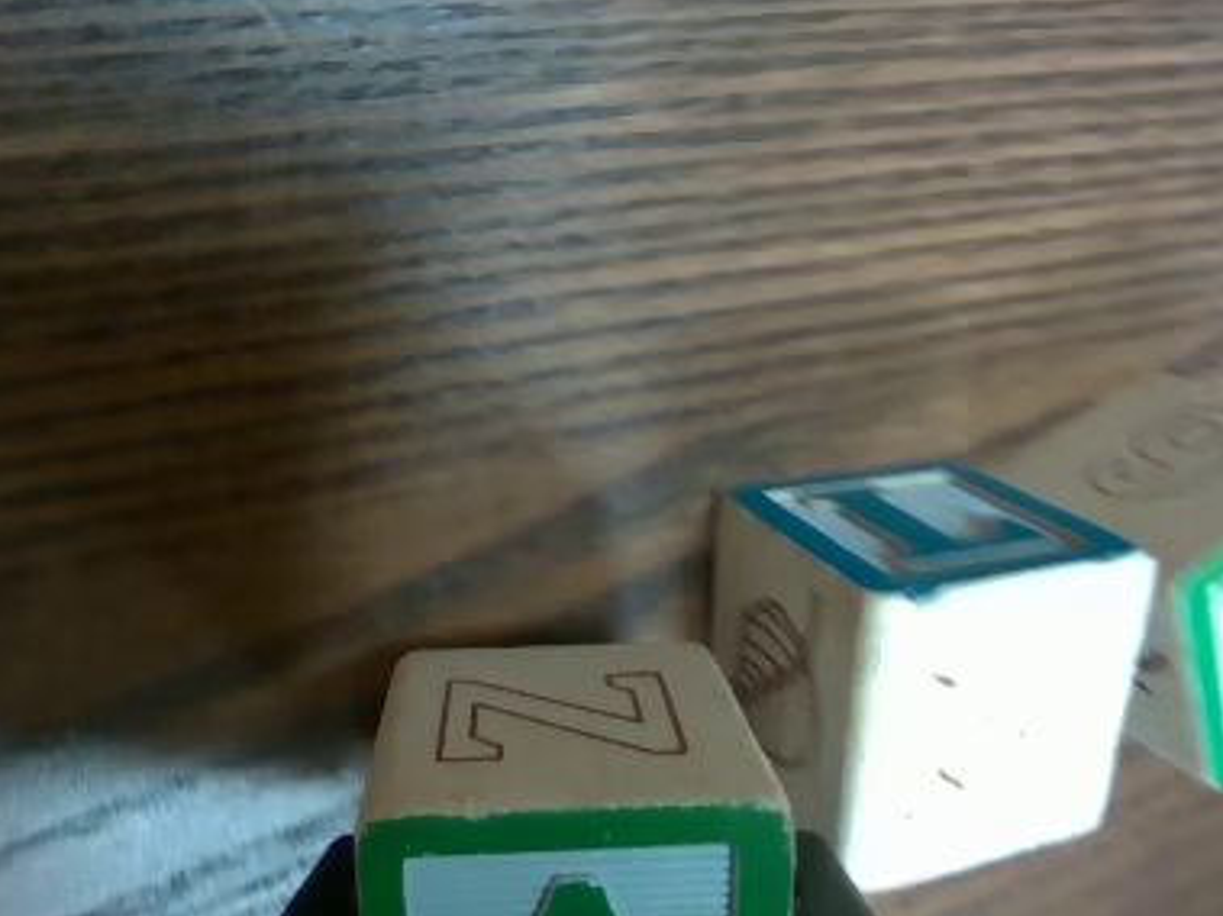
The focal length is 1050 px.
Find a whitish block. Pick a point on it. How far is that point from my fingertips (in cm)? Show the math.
Where the fingertips would meet: at (549, 896), depth ≈ 9.5 cm
Whitish block: at (927, 682), depth ≈ 9.1 cm
Forward = object depth - fingertip depth = 9.1 - 9.5 = -0.4 cm
Right of the fingertips ≈ 3.3 cm
Down from the fingertips ≈ -2.0 cm
Total distance = √(forward² + right² + down²) = √((-0.4)² + 3.3² + (-2.0)²) = 3.9 cm
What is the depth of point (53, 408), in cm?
8.8
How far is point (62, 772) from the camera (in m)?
0.099
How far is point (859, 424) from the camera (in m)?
0.115
